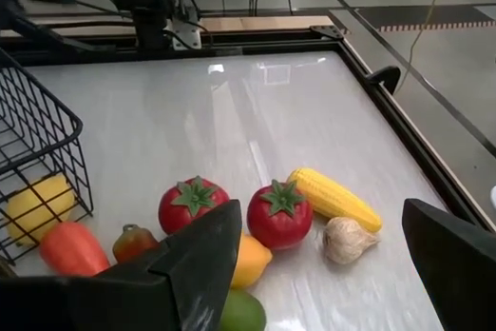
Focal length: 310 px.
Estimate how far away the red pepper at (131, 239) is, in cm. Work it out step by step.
True size ≈ 3.7 cm
Edges: (113, 249), (149, 231)
Apparent size = sqrt((149 - 113)^2 + (249 - 231)^2) = 40 px
Depth = focal length * true size / apparent size = 310 * 3.7 / 40 = 28.7 cm
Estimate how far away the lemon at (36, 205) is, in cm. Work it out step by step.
True size ≈ 4.3 cm
Edges: (26, 189), (51, 227)
Apparent size = sqrt((51 - 26)^2 + (227 - 189)^2) = 45 px
Depth = focal length * true size / apparent size = 310 * 4.3 / 45 = 29.6 cm
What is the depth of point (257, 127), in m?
0.476
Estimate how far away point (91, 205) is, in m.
0.344
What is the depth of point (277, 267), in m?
0.328
